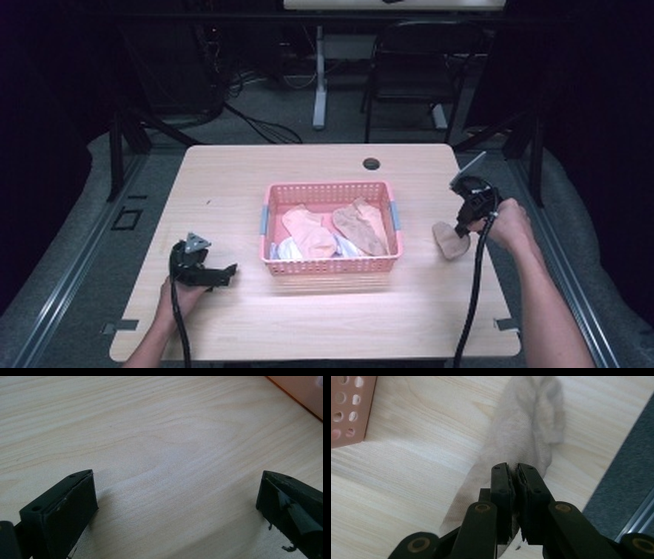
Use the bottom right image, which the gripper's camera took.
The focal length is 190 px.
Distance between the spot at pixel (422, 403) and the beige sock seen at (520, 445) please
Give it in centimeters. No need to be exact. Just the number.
11
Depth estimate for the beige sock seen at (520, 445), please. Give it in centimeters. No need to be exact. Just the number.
14
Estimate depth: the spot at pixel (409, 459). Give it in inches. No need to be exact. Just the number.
8
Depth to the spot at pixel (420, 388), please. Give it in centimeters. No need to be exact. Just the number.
18
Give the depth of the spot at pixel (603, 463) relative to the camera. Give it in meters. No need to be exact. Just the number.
0.18
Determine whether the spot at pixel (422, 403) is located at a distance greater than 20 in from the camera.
no
